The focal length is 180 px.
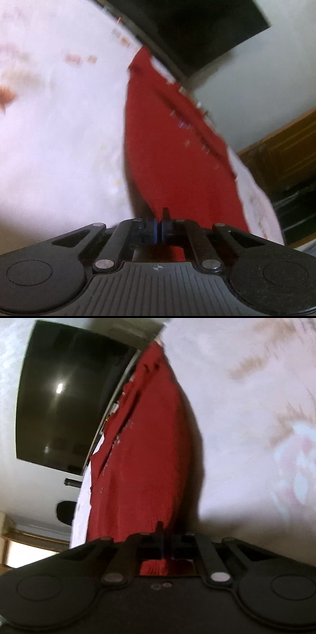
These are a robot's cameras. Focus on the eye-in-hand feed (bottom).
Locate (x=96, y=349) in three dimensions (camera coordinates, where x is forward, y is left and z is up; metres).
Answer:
(0.800, 0.352, 0.705)

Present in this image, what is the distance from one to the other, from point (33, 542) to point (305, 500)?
3603 millimetres

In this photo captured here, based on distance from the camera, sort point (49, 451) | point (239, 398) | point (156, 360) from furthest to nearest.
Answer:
1. point (49, 451)
2. point (156, 360)
3. point (239, 398)

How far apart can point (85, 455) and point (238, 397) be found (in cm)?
146.2

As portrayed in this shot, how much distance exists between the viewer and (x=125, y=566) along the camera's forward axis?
2.53 inches

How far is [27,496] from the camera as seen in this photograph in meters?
2.145

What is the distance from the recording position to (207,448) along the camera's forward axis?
0.144 m

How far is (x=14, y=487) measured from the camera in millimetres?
1960

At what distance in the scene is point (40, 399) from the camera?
3.130ft

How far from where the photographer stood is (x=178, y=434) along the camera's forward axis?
0.571ft

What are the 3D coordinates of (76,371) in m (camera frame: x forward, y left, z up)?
(0.879, 0.488, 0.619)

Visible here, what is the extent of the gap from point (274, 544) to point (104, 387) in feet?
3.825

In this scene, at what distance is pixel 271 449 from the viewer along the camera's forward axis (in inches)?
3.65

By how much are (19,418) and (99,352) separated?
75.4cm

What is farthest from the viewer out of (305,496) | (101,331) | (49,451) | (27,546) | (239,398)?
(27,546)

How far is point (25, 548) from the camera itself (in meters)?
2.383

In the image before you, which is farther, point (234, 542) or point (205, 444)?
point (205, 444)

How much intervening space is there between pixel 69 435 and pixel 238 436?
1358mm

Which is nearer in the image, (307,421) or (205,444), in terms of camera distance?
(307,421)

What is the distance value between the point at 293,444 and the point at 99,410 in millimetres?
1220

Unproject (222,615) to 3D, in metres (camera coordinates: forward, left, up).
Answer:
(0.037, -0.017, -0.038)

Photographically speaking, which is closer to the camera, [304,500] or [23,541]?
[304,500]

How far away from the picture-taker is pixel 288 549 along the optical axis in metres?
0.069
